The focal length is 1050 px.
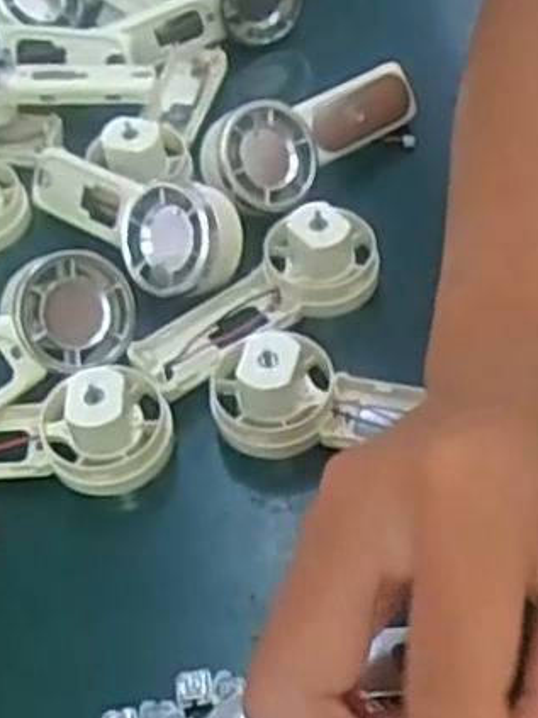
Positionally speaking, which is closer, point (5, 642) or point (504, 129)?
point (5, 642)

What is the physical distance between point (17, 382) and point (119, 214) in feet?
0.247

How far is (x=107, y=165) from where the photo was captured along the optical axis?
0.397m

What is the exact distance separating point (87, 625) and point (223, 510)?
52 mm

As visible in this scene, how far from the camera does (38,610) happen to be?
11.99 inches

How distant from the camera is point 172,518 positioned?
322mm

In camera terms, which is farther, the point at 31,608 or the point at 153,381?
the point at 153,381

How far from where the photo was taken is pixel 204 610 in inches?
11.80

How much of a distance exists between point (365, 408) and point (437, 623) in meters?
0.149

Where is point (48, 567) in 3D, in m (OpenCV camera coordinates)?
(-0.065, 0.062, 0.314)

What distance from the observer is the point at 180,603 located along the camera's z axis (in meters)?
0.302

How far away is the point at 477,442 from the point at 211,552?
13.4 cm

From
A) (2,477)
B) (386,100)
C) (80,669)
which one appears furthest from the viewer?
(386,100)

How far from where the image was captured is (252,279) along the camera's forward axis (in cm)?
36.4

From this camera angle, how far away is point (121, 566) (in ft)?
1.026

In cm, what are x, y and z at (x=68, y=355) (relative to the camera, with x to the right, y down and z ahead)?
(-6.4, -0.1, 34.1)

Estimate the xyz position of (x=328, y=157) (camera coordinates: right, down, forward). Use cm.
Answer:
(2.2, -7.6, 39.3)

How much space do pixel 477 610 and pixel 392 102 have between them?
266 mm

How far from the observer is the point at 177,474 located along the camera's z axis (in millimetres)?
332

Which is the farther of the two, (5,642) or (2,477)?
(2,477)

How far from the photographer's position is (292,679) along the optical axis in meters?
0.191

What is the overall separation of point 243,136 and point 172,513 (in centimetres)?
13.9

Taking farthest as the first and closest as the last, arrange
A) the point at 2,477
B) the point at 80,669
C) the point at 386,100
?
the point at 386,100 → the point at 2,477 → the point at 80,669
